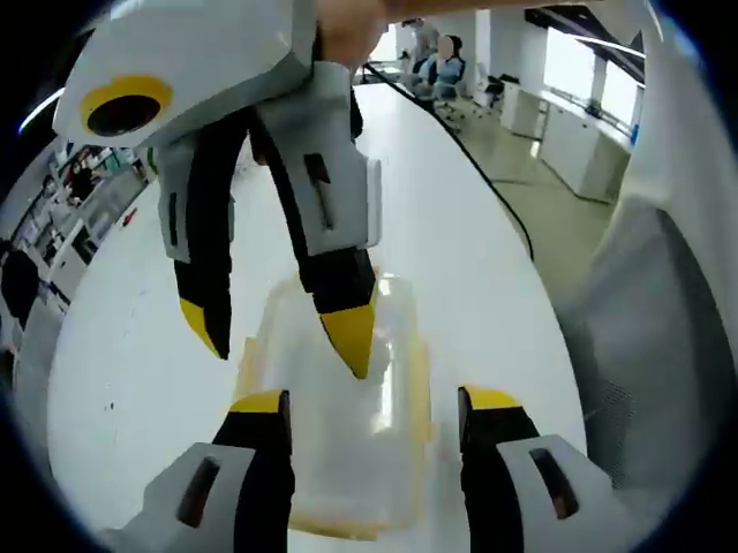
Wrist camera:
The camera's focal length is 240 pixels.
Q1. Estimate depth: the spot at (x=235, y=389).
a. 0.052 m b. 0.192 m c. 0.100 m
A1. b

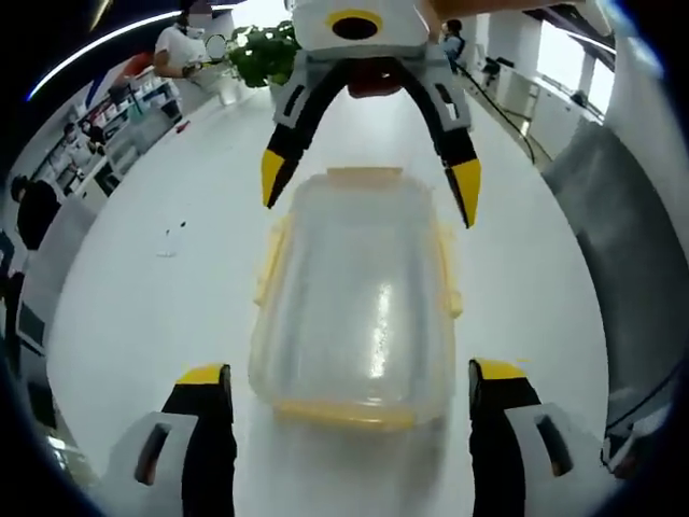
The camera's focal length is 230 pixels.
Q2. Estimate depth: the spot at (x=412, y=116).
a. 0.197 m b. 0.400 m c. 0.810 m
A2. b

